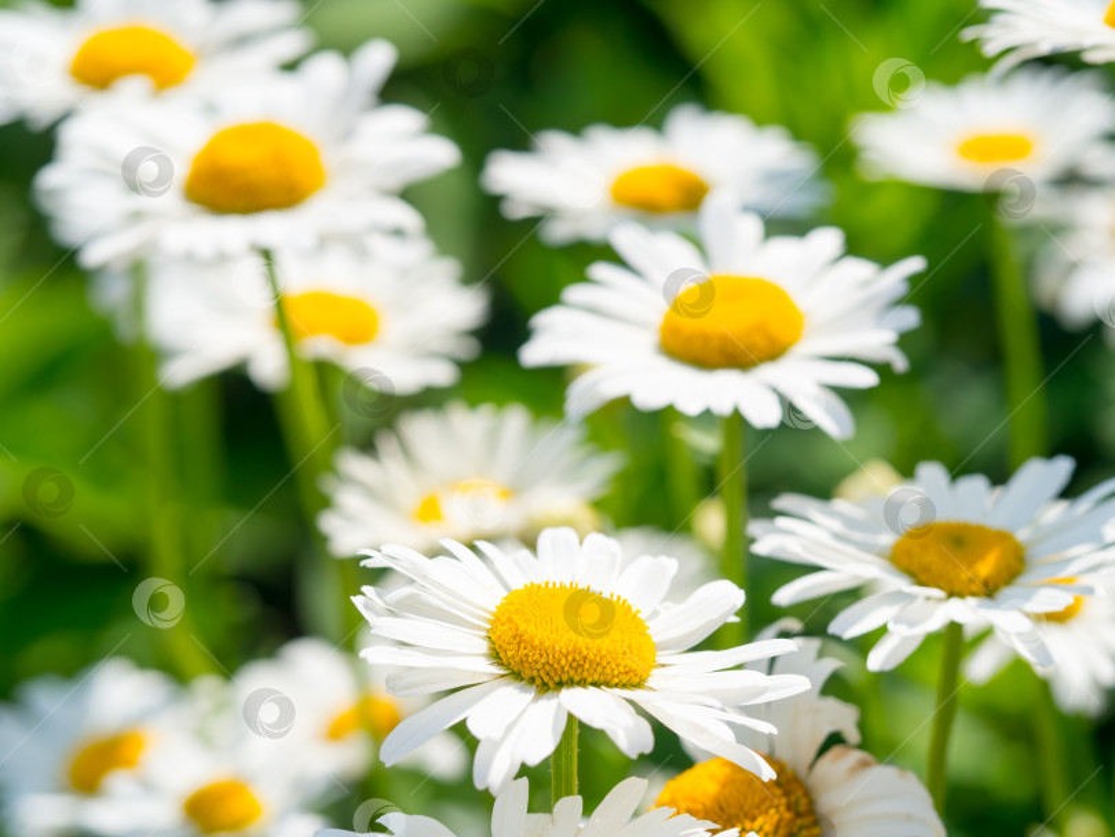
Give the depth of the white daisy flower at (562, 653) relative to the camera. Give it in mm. Roughly 221 mm
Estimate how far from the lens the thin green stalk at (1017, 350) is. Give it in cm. Roughly 34.5 cm
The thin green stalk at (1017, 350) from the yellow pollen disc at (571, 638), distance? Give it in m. Roughly 0.150 m
